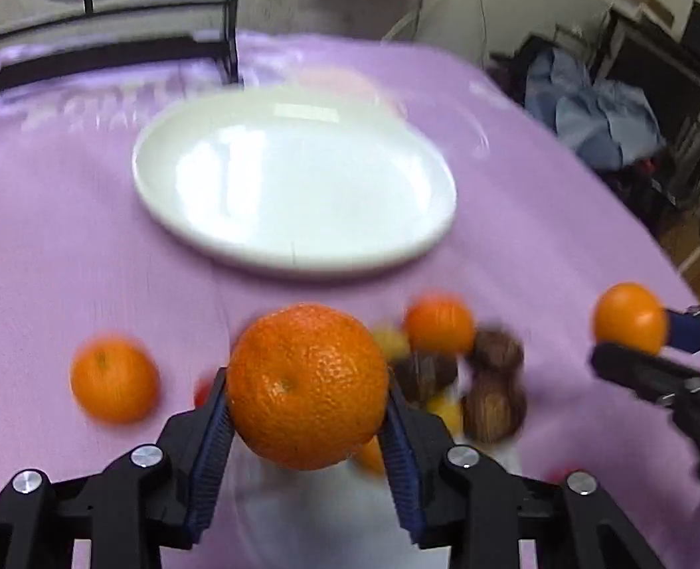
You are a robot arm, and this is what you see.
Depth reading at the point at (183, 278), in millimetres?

243 millimetres

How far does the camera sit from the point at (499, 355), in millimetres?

232 millimetres

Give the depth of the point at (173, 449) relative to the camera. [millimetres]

79 millimetres

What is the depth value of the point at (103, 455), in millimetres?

162 millimetres

